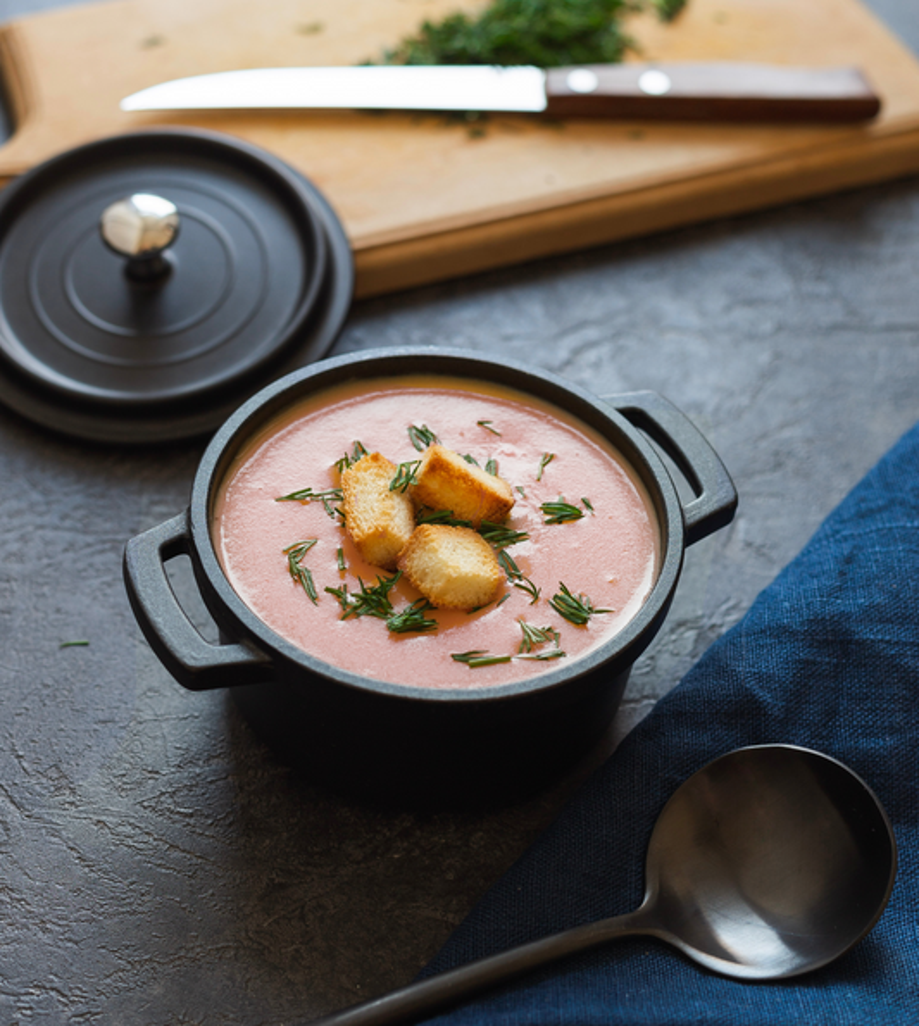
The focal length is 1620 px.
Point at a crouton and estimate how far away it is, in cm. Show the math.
Position in the image: (376, 511)
Edge pixels: (364, 457), (390, 569)
Apparent size = √((390 - 364)² + (569 - 457)²) = 115 px
Physical size ≈ 2.7 cm
Depth = focal length · physical size / apparent size = 1620 · 2.7 / 115 = 38.0 cm
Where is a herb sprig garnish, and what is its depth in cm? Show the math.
Position in the image: (368, 599)
Edge pixels: (338, 604), (393, 587)
Apparent size = √((393 - 338)² + (604 - 587)²) = 58 px
Physical size ≈ 1.3 cm
Depth = focal length · physical size / apparent size = 1620 · 1.3 / 58 = 36.3 cm
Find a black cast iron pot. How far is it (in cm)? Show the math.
Position in the image: (419, 716)
Edge pixels: (176, 675), (730, 519)
Apparent size = √((730 - 176)² + (675 - 519)²) = 576 px
Physical size ≈ 13.2 cm
Depth = focal length · physical size / apparent size = 1620 · 13.2 / 576 = 37.1 cm
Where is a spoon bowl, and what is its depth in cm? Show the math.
Position in the image: (769, 863)
Edge pixels: (640, 911), (887, 818)
Apparent size = √((887 - 640)² + (911 - 818)²) = 264 px
Physical size ≈ 6.0 cm
Depth = focal length · physical size / apparent size = 1620 · 6.0 / 264 = 36.8 cm
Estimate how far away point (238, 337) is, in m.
0.483
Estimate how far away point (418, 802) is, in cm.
38.9
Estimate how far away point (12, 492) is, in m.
0.463
